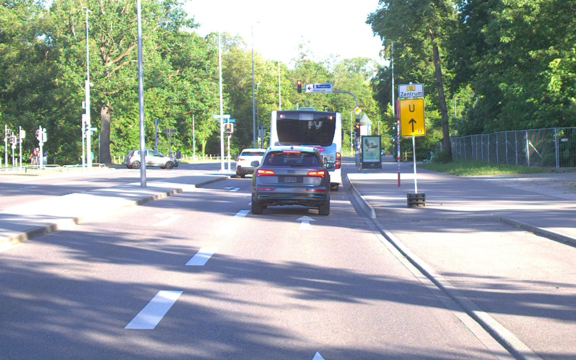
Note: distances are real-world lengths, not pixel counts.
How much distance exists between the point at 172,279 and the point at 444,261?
4.47 m

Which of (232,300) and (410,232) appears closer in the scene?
(232,300)

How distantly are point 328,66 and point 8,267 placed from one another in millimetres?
63523

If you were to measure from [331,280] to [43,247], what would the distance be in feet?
19.6

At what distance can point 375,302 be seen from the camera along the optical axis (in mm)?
12946

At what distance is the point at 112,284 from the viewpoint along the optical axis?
1424 cm

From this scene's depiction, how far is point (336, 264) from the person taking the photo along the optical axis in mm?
17389

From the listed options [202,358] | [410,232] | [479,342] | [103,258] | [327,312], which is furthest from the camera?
[410,232]

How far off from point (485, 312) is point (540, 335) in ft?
5.34

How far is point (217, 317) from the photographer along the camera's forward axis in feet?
38.0

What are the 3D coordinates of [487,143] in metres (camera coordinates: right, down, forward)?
(12.75, -2.35, 78.45)

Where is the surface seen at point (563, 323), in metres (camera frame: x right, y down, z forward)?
(2.46, 1.27, 10.93)

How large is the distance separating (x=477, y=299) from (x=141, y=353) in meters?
4.82

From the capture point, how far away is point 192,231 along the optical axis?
2351 centimetres

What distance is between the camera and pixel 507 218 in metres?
25.1

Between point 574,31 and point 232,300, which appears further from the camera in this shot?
point 574,31

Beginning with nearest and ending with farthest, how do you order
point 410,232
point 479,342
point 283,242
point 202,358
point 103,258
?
1. point 202,358
2. point 479,342
3. point 103,258
4. point 283,242
5. point 410,232

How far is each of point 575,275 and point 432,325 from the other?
401cm

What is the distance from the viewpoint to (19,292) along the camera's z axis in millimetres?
13351

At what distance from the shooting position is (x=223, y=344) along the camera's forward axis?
9.98 metres

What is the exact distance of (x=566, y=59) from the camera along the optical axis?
5969 centimetres

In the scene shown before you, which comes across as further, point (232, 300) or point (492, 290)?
point (492, 290)

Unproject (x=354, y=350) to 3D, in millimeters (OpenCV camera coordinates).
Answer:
(528, 1346, 9780)
